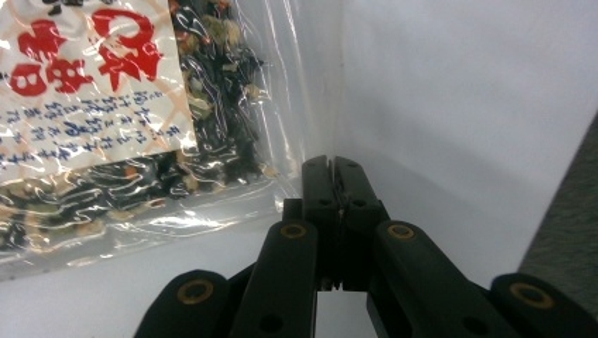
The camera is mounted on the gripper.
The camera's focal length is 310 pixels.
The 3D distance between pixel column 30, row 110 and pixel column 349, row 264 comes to 11.7 cm.
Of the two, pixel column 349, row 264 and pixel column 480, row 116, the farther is pixel column 480, row 116.
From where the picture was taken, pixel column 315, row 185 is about 8.9 cm away.
